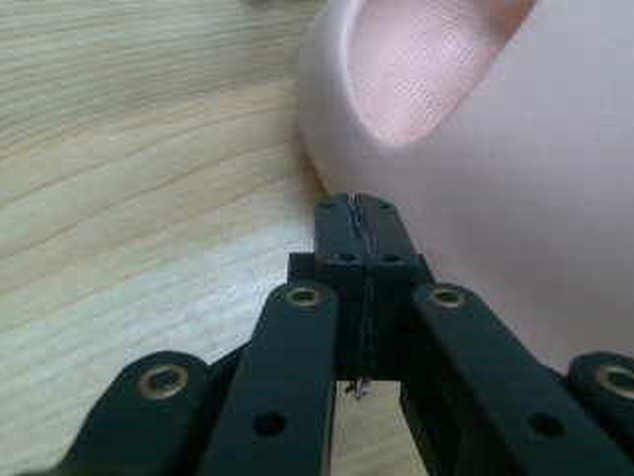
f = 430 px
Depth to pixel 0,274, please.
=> 12.0 cm
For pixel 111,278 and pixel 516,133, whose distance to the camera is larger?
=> pixel 111,278
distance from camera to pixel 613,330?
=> 9.7 cm
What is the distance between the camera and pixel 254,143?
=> 15.0 cm
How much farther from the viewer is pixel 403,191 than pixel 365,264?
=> 2.7 cm
